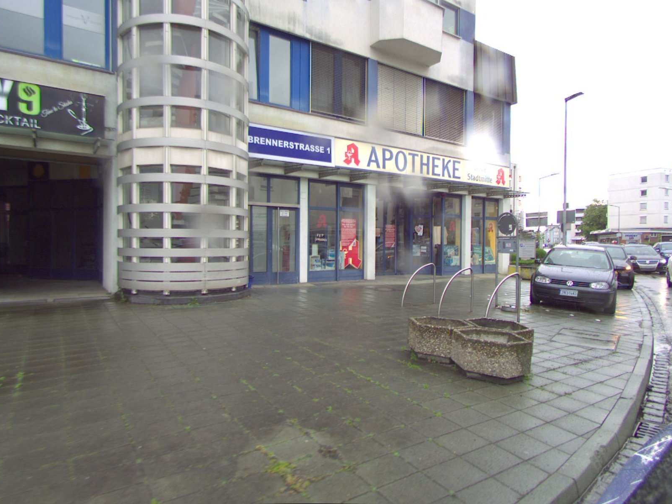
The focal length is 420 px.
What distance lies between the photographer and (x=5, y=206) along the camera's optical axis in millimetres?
14384

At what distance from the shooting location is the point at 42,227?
21221mm

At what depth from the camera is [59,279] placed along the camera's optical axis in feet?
41.3

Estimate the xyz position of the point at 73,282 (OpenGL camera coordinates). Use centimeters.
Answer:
(-755, -86, -1162)

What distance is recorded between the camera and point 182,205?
8104 mm

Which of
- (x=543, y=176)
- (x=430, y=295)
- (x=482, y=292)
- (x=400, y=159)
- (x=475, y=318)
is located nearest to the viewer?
(x=475, y=318)

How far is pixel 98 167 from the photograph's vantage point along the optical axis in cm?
1178

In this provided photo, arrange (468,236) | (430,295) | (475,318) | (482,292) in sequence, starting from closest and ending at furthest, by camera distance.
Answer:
1. (475,318)
2. (430,295)
3. (482,292)
4. (468,236)

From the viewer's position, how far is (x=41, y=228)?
21227mm

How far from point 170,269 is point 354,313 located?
3686 mm

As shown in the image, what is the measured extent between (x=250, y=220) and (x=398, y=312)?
525 cm

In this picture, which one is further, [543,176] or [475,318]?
[543,176]

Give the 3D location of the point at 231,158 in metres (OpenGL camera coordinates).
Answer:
(-2.24, 1.93, -8.81)

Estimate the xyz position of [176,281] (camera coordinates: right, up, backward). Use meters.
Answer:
(-3.16, -0.56, -8.10)

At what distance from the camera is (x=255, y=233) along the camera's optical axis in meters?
11.4

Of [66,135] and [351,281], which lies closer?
[66,135]

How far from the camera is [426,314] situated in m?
7.92

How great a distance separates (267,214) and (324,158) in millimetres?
2374

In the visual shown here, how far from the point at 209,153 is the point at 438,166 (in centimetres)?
927

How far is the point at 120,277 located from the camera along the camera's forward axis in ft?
28.4

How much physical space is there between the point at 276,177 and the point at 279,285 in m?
3.10

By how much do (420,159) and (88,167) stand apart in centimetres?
1087
